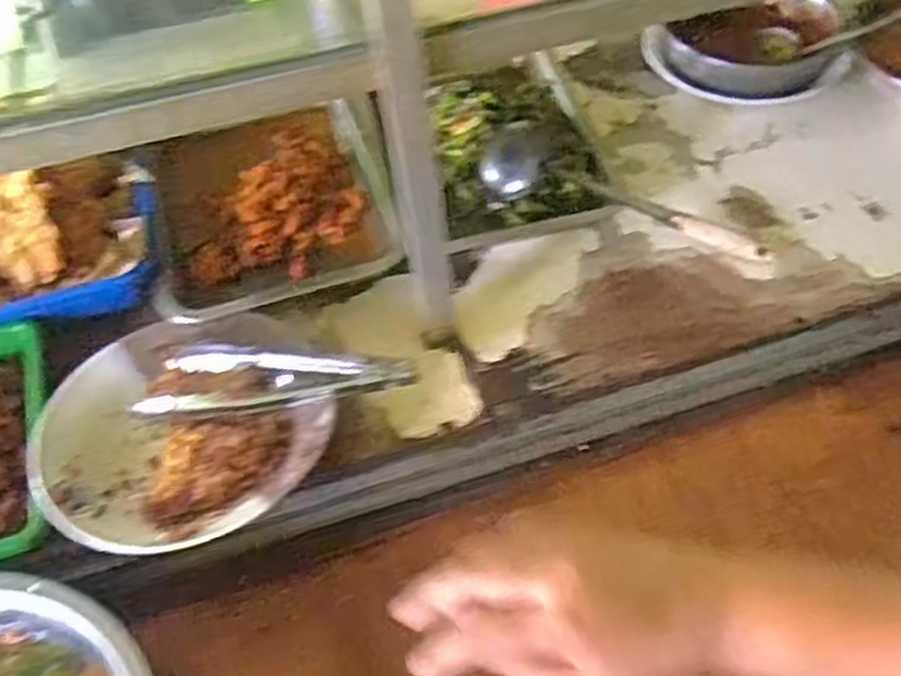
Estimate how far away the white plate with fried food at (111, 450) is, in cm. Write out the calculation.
Endpoints: (31, 433), (333, 433)
Real size ≈ 21.9 cm
Size in pixels = 333 - 31 = 302 px
Focal length ≈ 840 px
Distance from the camera = focal length · real size / size in pixels = 840 · 21.9 / 302 = 60.9 cm
